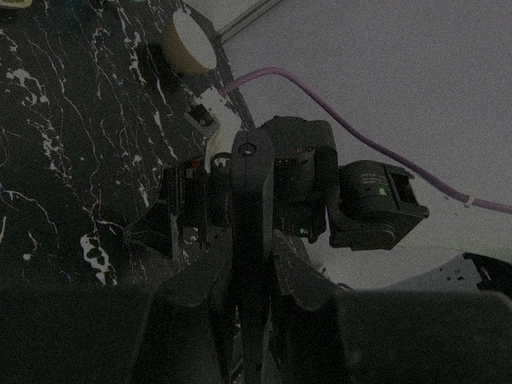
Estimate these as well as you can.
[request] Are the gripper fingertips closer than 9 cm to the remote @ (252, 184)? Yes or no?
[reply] Yes
